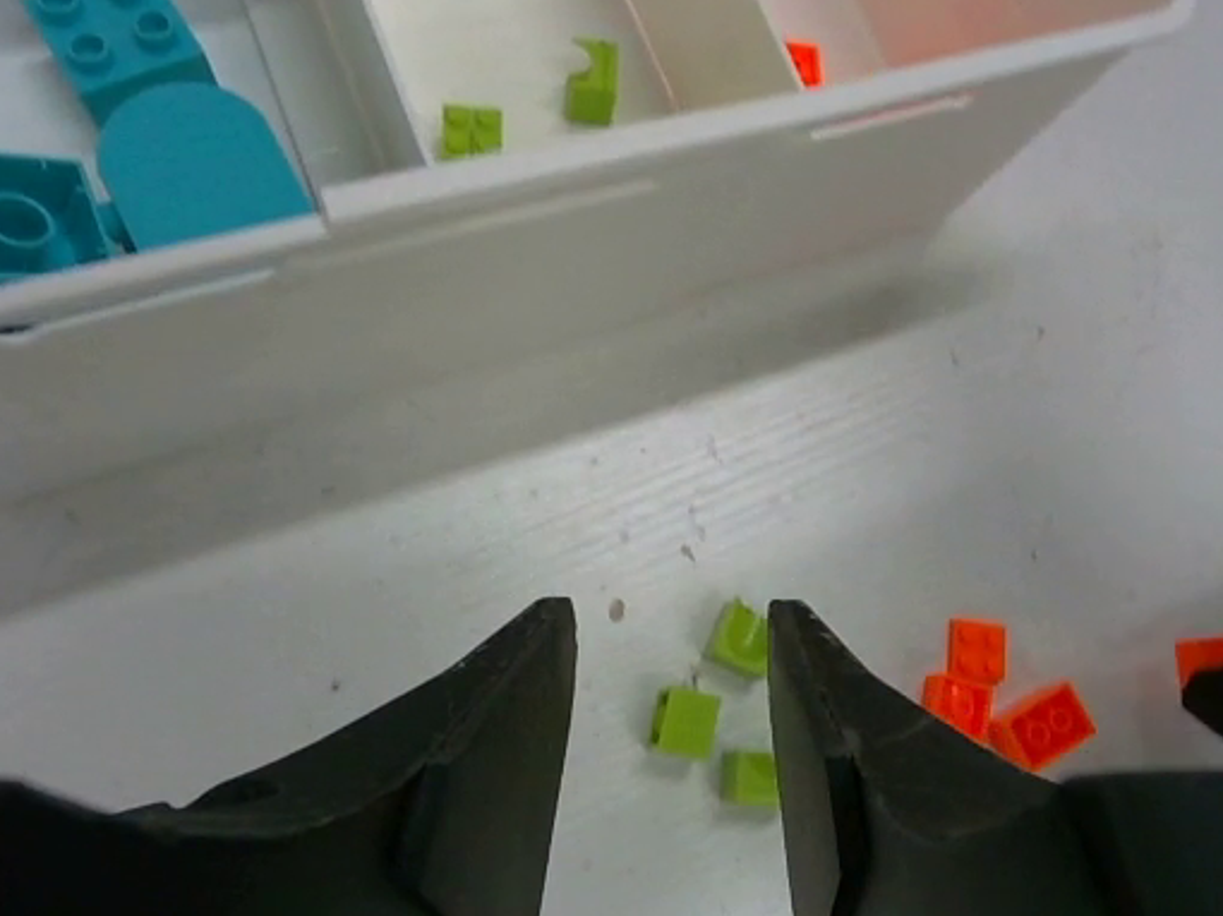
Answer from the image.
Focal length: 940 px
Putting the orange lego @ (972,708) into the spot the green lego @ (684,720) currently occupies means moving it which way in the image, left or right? Left.
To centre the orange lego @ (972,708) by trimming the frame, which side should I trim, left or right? Left.
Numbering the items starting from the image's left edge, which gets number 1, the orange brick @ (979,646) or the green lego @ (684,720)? The green lego.
